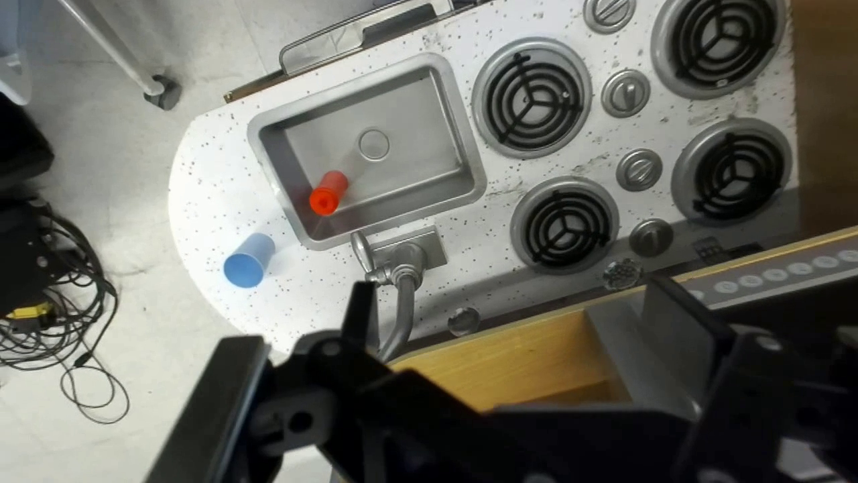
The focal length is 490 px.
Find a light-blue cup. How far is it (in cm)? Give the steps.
Pixel: (245, 263)
Opposite edges: (237, 247), (264, 273)
Size in pixels = sqrt((264 - 237)^2 + (273 - 247)^2) = 37 px
Real size: about 4.2 cm
Distance from the camera = focal length * real size / size in pixels = 490 * 4.2 / 37 = 55.6 cm
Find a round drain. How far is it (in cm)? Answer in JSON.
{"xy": [373, 143], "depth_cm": 64.2}
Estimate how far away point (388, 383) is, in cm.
9.4
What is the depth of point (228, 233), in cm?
62.5
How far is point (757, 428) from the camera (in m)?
0.08
